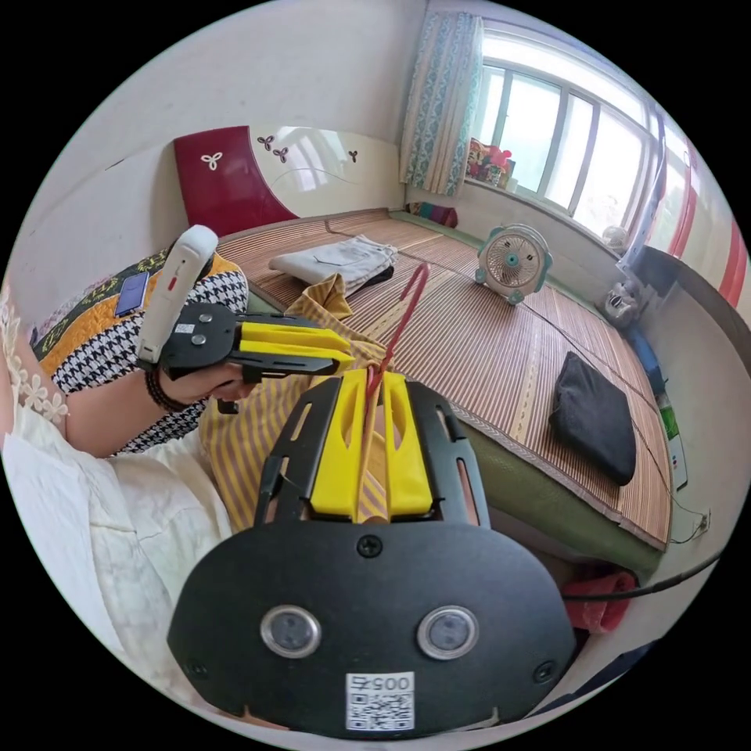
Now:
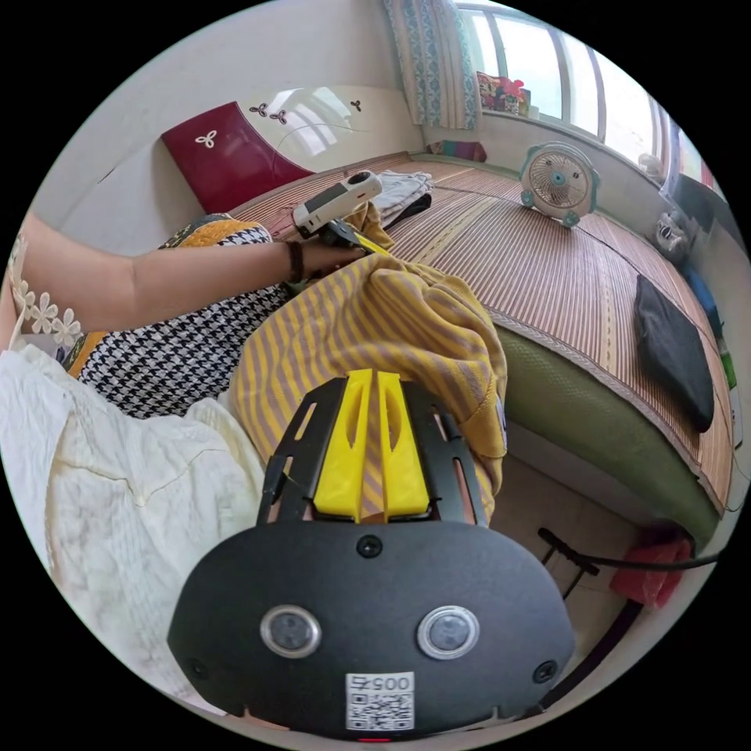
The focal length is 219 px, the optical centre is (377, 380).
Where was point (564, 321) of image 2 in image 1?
[483, 398]
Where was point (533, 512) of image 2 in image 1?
hidden
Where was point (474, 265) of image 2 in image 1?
[416, 342]
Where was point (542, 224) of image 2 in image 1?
[488, 301]
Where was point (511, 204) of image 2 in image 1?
[465, 280]
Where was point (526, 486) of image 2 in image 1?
hidden
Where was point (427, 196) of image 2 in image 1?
[390, 268]
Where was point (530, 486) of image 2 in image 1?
hidden
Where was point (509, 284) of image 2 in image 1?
[442, 362]
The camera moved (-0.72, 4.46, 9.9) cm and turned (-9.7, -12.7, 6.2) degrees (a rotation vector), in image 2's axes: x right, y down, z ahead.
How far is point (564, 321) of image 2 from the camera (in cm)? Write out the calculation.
Same point in image 1: (483, 398)
Lens distortion: too large to triangulate
Estimated depth ~ 33.8 cm
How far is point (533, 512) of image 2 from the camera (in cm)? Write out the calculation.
Same point in image 1: hidden, so can't triangulate
Estimated depth ~ 60.9 cm
